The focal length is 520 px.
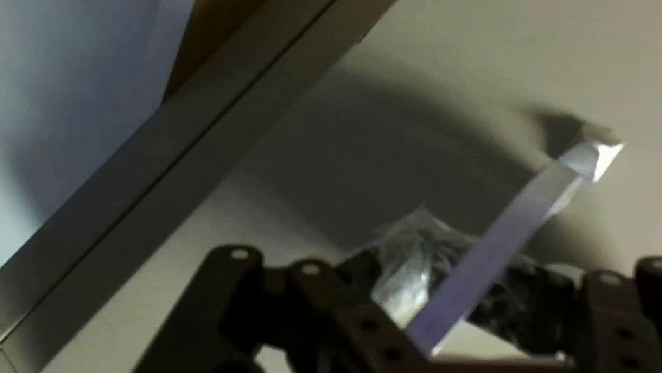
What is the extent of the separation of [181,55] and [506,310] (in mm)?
246

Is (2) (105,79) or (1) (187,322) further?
(2) (105,79)

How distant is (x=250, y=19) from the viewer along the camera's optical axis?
0.334m

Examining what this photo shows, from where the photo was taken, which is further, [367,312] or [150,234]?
[150,234]

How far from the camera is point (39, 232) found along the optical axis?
0.996 ft

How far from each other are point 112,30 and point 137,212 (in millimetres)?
124

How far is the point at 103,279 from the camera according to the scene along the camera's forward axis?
0.284 meters

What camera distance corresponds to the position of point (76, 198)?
12.11 inches

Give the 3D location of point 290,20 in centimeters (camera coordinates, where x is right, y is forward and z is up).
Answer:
(-2.5, 32.7, 10.5)

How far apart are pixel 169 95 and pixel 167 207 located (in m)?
0.077

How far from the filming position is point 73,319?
0.908 feet

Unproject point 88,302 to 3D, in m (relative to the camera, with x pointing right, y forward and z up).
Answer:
(-0.133, 0.279, -0.064)

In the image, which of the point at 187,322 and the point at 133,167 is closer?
the point at 187,322

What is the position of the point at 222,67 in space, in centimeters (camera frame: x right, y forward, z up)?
(-6.8, 32.4, 7.4)

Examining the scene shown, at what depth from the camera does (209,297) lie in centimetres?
11.1

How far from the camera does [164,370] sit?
0.087 m

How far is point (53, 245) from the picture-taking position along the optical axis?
0.979 feet

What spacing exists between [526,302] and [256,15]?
263 mm

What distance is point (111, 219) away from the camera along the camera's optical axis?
297 mm

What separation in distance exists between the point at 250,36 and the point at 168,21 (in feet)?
0.169

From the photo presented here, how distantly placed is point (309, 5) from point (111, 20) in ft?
0.419
